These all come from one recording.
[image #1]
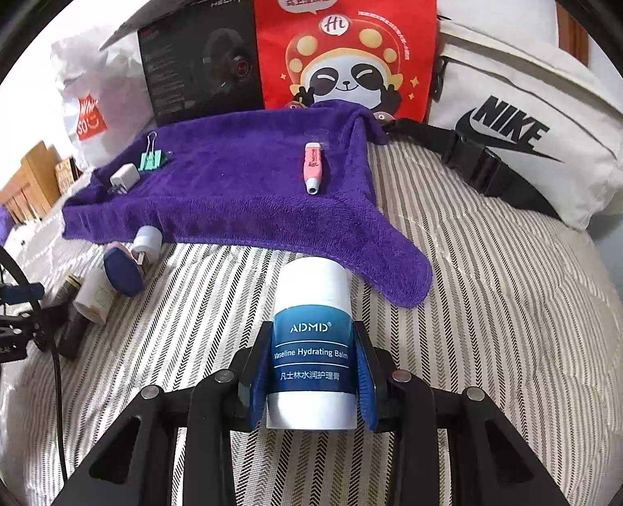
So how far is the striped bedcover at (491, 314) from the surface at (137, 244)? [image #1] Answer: 24.3 cm
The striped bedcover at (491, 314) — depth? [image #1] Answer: 12.2 cm
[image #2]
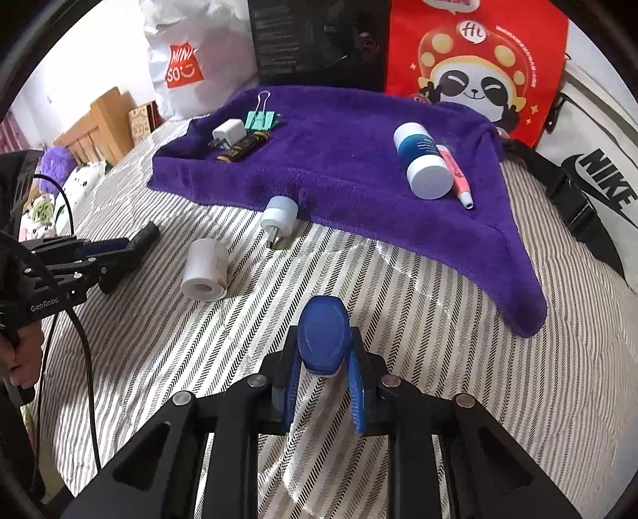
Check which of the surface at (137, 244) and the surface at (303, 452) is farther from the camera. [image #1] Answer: The surface at (137, 244)
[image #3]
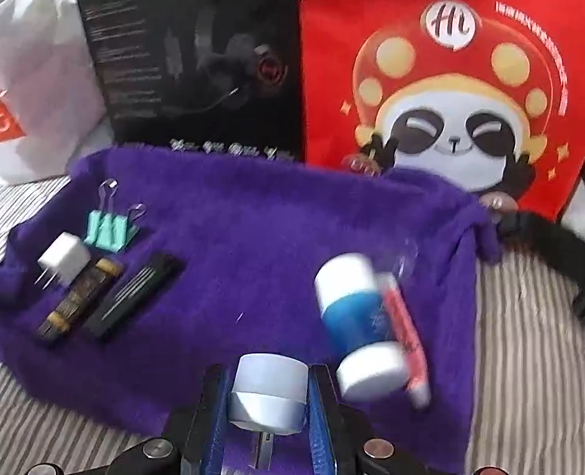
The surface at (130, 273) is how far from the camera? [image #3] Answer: 25.9 cm
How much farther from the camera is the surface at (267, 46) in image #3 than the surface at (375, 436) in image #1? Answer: 18.1 cm
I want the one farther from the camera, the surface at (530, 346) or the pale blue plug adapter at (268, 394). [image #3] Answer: The surface at (530, 346)
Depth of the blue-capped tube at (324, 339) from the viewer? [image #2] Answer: 9.5 cm
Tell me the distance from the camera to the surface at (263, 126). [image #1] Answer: 29.1 cm
